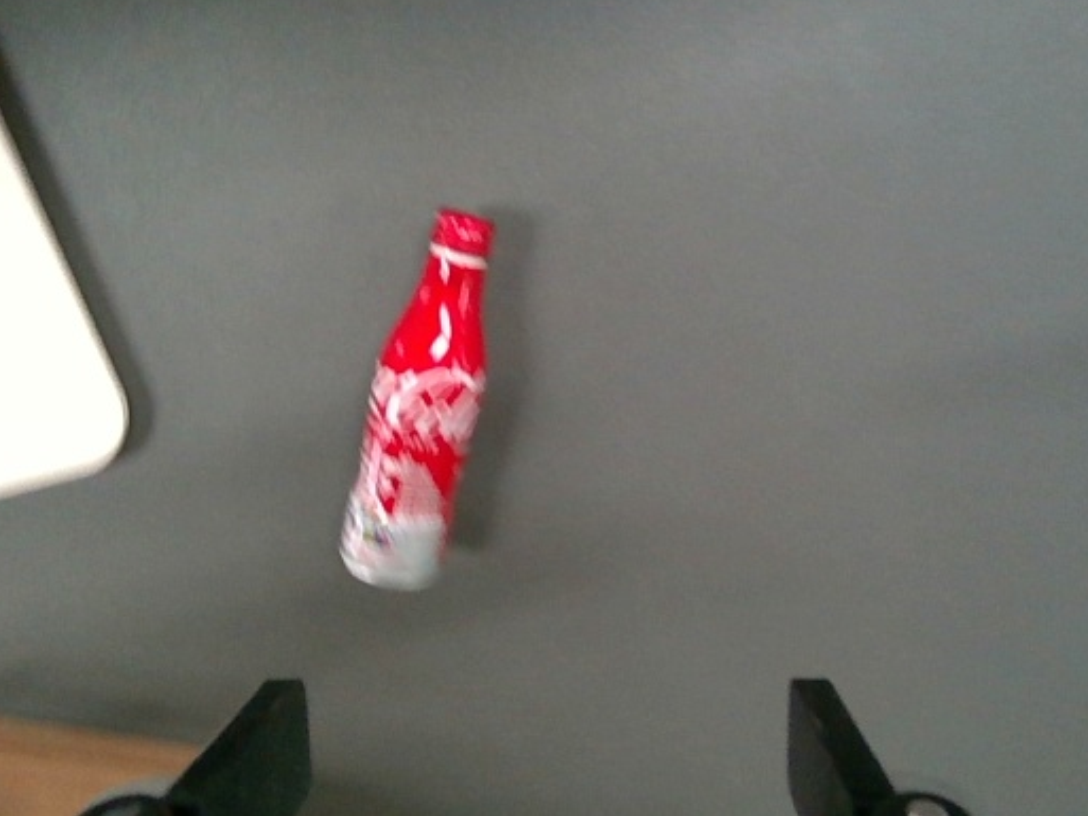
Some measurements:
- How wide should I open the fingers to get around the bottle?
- 52 millimeters
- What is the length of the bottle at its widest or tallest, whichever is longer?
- 188 millimeters
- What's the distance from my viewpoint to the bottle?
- 376 millimeters
